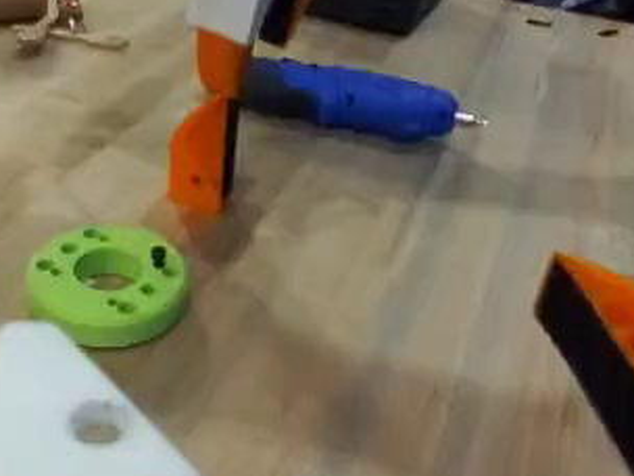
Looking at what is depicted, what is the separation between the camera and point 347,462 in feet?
1.157

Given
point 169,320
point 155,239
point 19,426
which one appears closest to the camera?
point 19,426

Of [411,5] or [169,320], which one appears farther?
[411,5]

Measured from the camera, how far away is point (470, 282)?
47.6cm

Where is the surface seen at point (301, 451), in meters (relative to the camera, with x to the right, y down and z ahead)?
(-0.008, 0.098, 0.352)

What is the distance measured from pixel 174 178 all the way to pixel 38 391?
0.371 meters

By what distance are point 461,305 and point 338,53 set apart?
0.367m

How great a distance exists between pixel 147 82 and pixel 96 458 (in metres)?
0.564

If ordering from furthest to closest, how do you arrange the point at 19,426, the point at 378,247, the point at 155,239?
the point at 378,247 > the point at 155,239 > the point at 19,426

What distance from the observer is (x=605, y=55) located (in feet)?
2.688

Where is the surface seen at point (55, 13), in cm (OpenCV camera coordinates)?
(-25.8, -22.3, 72.3)

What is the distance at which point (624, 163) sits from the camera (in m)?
0.631

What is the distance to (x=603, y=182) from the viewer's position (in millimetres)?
602

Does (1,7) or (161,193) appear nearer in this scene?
(161,193)

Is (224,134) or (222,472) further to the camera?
(224,134)

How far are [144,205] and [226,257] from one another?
0.076m

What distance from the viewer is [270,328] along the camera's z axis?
416mm

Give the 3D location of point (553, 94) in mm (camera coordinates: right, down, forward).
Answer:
(208, -128, 725)

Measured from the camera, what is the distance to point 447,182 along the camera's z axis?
22.47 inches

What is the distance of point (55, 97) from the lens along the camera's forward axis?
0.604m

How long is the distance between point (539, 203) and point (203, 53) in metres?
0.290

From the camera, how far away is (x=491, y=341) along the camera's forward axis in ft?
1.432

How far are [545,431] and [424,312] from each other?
0.091 meters
